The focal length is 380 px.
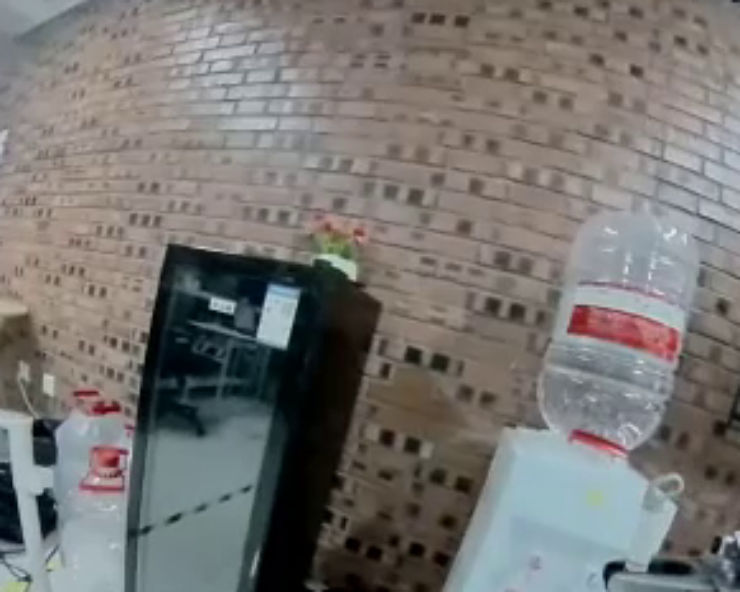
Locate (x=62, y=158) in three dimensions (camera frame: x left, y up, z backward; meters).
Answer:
(1.549, 0.790, -1.700)

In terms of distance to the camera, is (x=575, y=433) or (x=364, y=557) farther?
(x=364, y=557)

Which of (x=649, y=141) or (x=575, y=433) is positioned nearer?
(x=575, y=433)

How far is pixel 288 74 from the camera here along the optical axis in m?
1.345

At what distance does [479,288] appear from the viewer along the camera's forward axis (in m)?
1.063

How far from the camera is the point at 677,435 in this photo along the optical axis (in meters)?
0.862

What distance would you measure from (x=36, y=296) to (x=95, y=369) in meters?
0.639

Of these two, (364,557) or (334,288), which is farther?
(364,557)

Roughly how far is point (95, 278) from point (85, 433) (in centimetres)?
69.9

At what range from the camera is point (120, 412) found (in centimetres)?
124.9

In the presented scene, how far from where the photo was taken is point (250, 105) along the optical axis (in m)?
1.372

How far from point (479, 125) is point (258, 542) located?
1244mm

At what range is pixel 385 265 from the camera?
3.756 feet

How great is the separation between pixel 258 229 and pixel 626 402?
1.150 m

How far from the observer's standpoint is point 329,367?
811 millimetres

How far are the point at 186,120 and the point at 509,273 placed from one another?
133.7 cm

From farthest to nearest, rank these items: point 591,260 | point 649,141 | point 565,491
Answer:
point 649,141, point 591,260, point 565,491

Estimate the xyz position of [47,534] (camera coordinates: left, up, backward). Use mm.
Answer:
(1241, -823, -995)

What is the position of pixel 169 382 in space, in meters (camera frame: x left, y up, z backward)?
(0.446, -0.175, -0.776)

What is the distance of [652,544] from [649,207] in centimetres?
100.7

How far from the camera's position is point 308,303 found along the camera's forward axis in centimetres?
70.6

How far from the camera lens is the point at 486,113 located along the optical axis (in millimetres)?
1131

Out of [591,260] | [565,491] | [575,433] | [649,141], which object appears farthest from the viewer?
[649,141]
